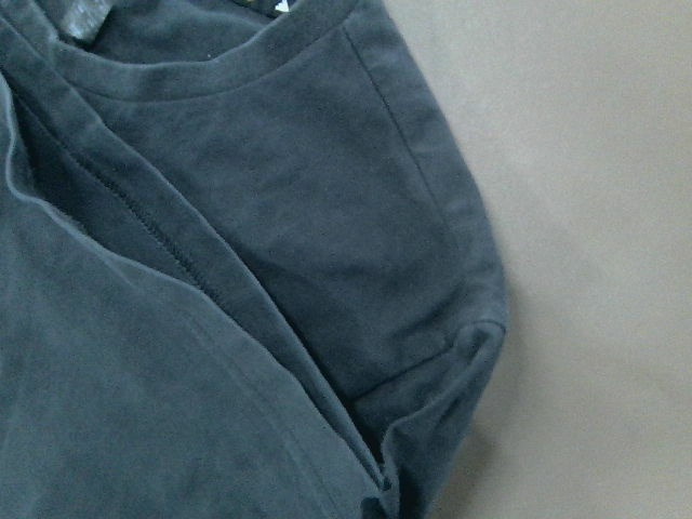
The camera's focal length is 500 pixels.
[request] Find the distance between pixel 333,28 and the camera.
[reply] about 18.9 centimetres
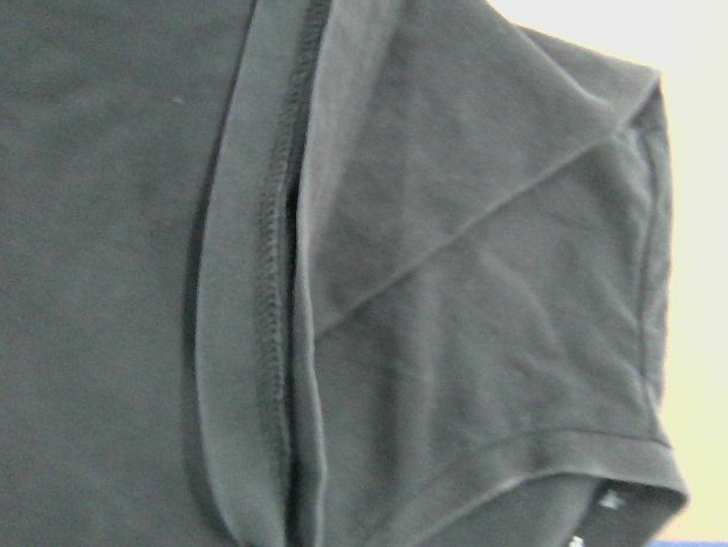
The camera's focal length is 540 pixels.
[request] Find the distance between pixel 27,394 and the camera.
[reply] about 14.7 centimetres
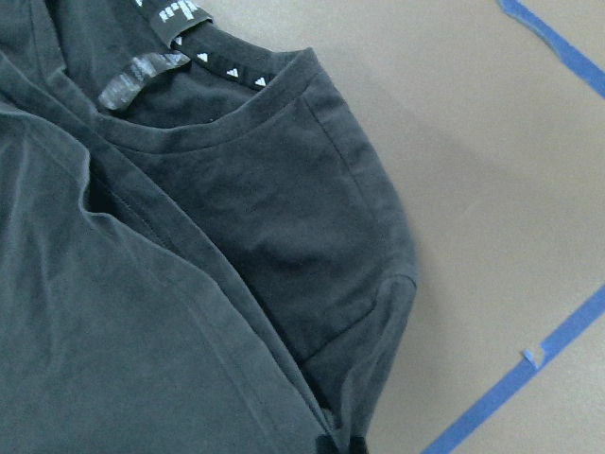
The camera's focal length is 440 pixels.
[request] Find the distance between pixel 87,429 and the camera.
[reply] about 21.8 centimetres
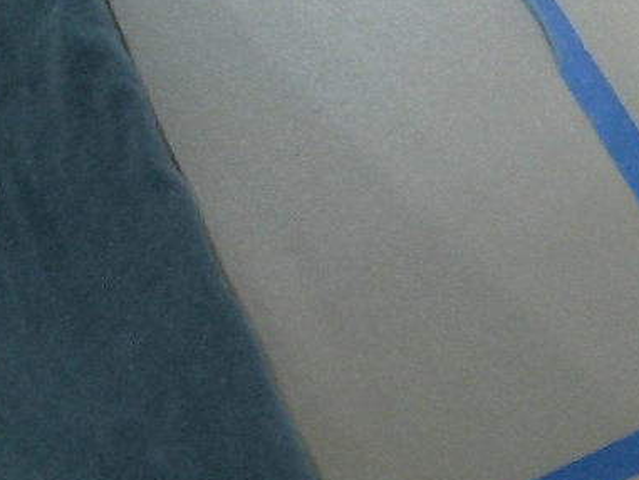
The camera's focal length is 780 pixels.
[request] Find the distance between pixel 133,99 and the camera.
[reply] about 24.7 centimetres
